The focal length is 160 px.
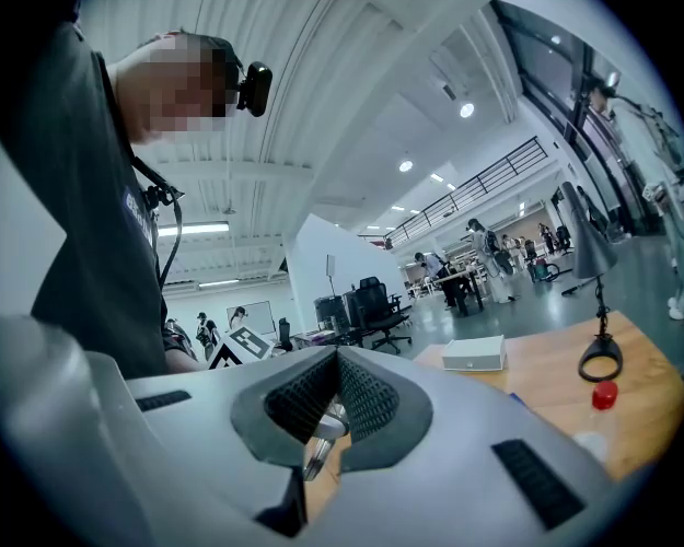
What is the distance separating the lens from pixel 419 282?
459.5 cm

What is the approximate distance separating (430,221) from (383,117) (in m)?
3.351

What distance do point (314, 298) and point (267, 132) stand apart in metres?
2.743

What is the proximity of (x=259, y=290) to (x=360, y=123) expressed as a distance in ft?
13.990

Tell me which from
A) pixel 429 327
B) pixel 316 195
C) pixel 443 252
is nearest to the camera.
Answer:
pixel 316 195

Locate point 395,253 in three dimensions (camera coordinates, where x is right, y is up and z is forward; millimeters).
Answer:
(1620, 609, 4845)

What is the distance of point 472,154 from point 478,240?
3.717 meters

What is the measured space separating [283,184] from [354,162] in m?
1.755

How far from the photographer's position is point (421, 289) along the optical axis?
462.0 cm

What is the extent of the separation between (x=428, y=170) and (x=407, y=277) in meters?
3.125

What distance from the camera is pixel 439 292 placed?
14.889 feet

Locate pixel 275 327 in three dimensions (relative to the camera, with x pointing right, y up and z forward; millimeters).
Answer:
(-1707, -1395, 3980)

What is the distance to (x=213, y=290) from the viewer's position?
147.97 inches

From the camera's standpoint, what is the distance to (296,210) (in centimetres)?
253.2

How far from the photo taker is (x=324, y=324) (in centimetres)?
236.7

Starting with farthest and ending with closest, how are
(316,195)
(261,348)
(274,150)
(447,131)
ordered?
1. (447,131)
2. (316,195)
3. (274,150)
4. (261,348)

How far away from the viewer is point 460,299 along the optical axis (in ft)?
8.358

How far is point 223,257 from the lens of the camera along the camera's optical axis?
11.536 feet

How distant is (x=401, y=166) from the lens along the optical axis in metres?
3.453

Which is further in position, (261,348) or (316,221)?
(316,221)

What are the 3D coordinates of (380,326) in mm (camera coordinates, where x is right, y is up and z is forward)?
(539, -750, 2249)

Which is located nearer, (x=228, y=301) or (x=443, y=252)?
(x=228, y=301)

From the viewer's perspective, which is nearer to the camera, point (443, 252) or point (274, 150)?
point (274, 150)
